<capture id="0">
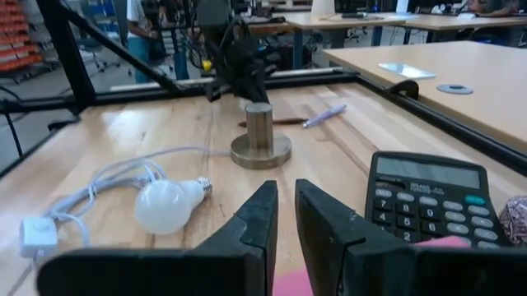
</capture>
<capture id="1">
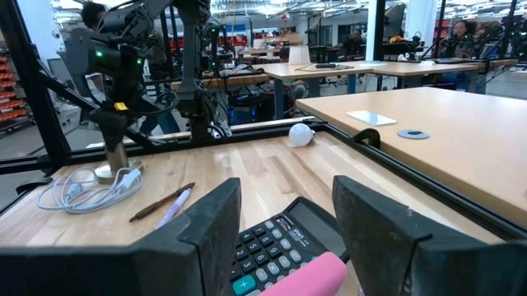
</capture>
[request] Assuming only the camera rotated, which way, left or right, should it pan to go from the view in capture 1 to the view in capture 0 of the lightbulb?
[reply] right
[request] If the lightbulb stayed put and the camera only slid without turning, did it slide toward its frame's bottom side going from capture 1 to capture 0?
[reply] no
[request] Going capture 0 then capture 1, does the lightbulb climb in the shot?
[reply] yes
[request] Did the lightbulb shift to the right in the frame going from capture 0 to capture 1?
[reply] yes
